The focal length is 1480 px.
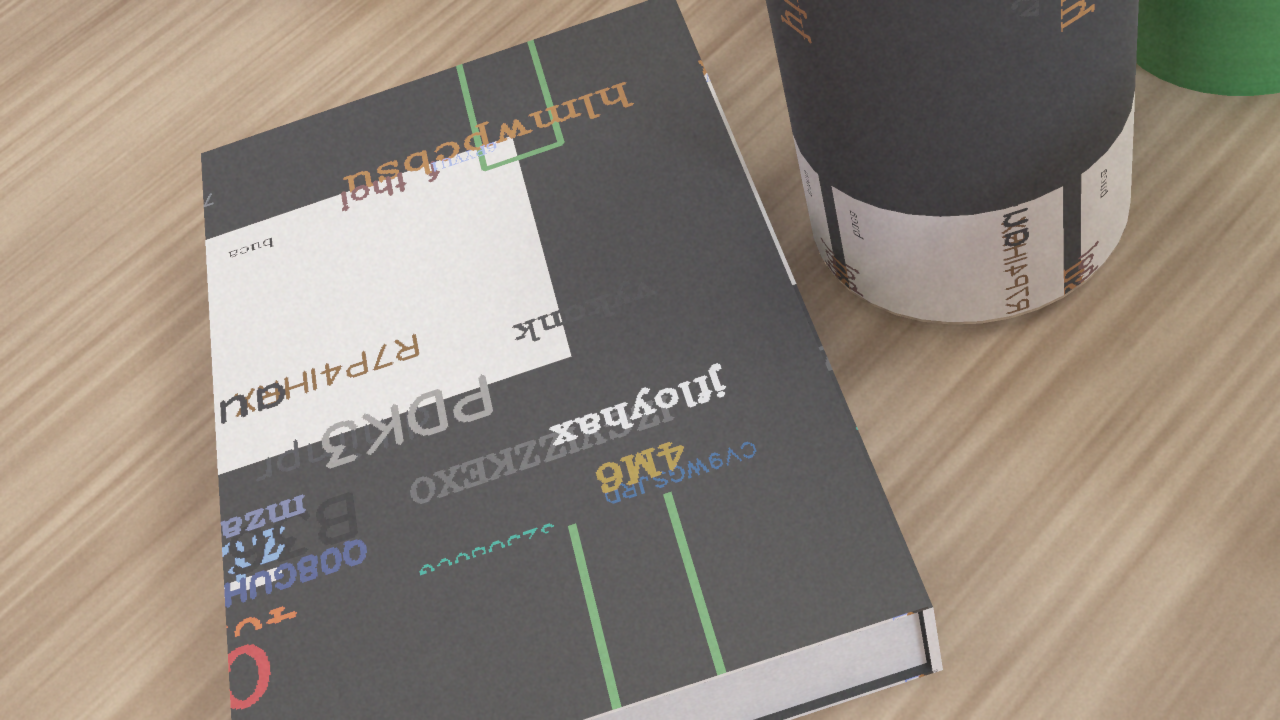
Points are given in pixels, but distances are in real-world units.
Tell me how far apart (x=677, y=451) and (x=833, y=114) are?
7.5 centimetres

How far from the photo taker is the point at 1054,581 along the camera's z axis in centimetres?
29.2

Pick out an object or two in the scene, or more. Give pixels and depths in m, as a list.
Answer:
- book [536,410]: 0.315 m

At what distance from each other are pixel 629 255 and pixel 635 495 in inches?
2.57

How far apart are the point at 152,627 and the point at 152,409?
0.215 feet

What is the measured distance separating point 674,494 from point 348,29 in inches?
9.13

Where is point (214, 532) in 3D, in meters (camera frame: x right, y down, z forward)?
(-0.100, 0.041, 0.349)

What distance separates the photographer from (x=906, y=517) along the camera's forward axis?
0.31 metres

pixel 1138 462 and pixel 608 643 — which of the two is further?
pixel 1138 462

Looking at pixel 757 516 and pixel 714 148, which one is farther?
pixel 714 148

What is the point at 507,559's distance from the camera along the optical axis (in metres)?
0.29

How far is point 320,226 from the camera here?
366 mm

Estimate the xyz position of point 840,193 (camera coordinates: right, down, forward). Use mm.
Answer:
(43, -36, 316)

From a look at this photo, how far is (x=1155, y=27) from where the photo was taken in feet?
1.16

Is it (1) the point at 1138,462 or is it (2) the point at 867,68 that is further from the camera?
(1) the point at 1138,462

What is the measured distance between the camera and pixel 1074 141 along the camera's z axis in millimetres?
294

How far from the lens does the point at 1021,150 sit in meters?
0.29

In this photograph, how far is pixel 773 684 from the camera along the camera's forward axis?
279mm
